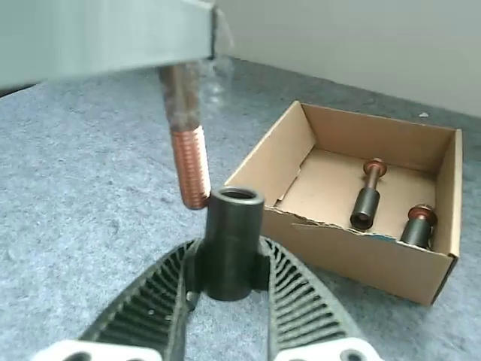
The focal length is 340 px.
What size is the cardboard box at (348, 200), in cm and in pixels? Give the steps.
True size ≈ 15.4 cm
Opposite edges: (227, 180), (460, 220)
Size in pixels = sqrt((460 - 227)^2 + (220 - 180)^2) = 236 px
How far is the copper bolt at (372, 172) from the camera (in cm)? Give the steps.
True size ≈ 1.9 cm
Opposite edges: (363, 166), (379, 177)
Size in pixels = sqrt((379 - 363)^2 + (177 - 166)^2) = 19 px
Depth = focal length * true size / size in pixels = 340 * 1.9 / 19 = 34.0 cm
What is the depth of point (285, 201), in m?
0.302
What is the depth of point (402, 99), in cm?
44.7
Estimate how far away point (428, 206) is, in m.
0.263
